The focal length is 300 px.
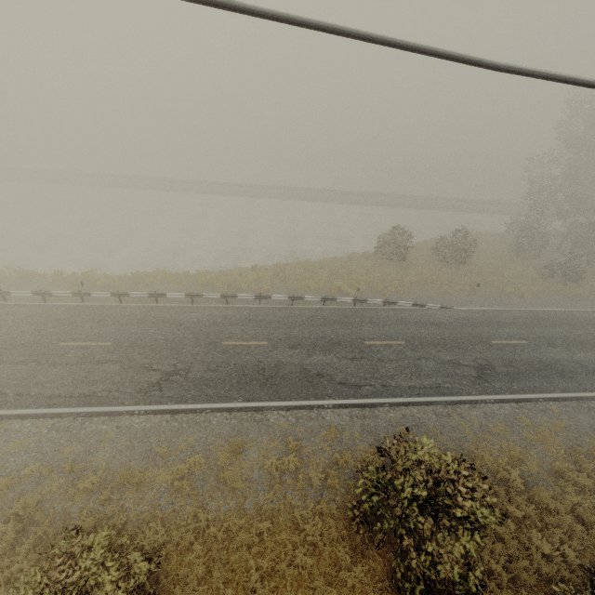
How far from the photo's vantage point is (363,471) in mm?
9734

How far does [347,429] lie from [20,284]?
21.0m

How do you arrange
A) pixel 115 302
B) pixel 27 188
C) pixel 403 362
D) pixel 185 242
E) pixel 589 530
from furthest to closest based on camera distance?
pixel 27 188
pixel 185 242
pixel 115 302
pixel 403 362
pixel 589 530

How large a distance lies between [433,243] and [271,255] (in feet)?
56.9

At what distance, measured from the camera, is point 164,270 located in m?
20.8

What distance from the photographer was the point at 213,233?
3000 cm

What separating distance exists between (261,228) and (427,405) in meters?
25.0

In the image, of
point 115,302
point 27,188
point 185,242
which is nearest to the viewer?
point 115,302

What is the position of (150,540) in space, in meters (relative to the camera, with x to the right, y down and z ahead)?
(-4.04, 6.67, 8.16)

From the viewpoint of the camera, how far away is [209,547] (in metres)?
8.33

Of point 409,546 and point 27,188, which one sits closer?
point 409,546

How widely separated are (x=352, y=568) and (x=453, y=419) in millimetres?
6968

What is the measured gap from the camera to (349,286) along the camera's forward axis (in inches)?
850

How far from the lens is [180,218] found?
111 ft

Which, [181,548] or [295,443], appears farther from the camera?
[295,443]

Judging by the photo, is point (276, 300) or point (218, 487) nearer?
point (218, 487)

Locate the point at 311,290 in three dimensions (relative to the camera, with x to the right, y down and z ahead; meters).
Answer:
(1.00, -0.48, 20.67)

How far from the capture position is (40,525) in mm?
8344

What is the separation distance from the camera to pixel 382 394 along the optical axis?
13.0 meters
